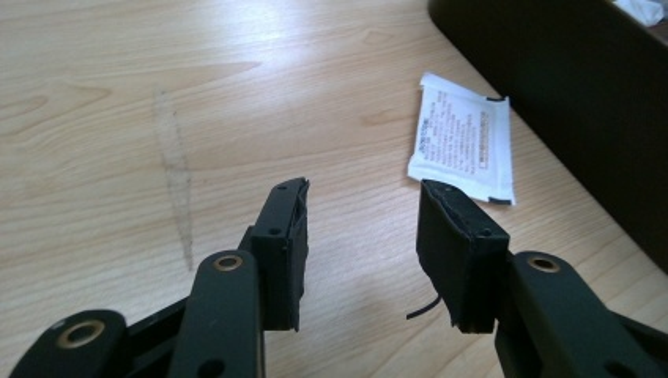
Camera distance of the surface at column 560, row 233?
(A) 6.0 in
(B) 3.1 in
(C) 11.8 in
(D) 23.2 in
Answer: A
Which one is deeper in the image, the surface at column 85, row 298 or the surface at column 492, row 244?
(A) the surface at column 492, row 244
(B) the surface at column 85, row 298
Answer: B
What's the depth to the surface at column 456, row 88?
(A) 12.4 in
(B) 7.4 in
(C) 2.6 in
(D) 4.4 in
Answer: B
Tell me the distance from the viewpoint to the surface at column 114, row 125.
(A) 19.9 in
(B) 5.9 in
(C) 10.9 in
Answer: B
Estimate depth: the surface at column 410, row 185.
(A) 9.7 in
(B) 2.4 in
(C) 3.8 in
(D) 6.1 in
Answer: D
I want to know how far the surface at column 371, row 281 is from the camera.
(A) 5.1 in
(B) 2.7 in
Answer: A
